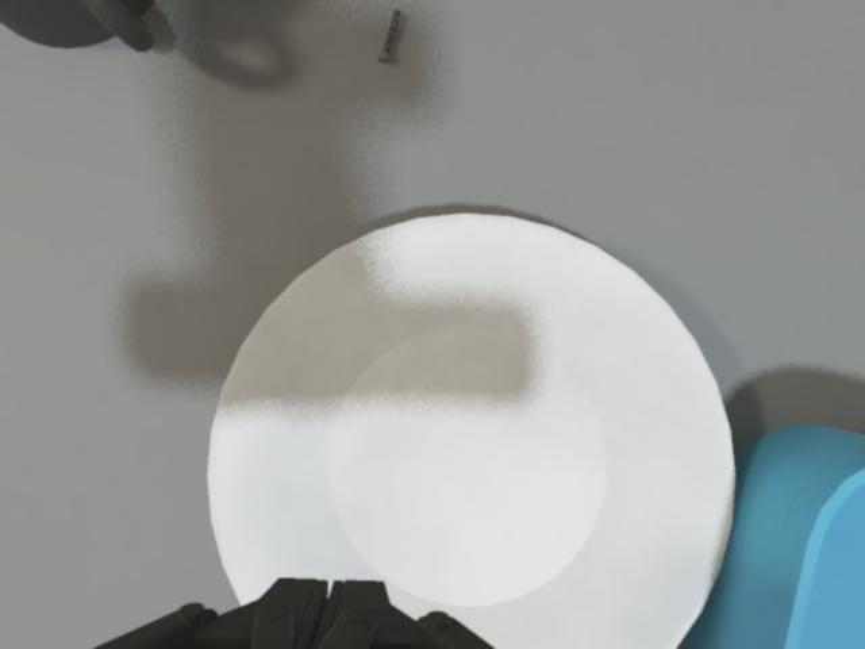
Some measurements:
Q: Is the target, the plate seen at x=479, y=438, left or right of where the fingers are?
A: right
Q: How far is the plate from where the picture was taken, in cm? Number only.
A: 27.0
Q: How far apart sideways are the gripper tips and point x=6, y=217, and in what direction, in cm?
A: left 16.5
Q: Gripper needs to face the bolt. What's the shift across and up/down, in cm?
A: right 0.2, up 16.5
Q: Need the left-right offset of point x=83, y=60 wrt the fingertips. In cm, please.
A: left 13.2
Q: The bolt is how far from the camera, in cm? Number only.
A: 27.7
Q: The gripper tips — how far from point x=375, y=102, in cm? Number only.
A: 21.2
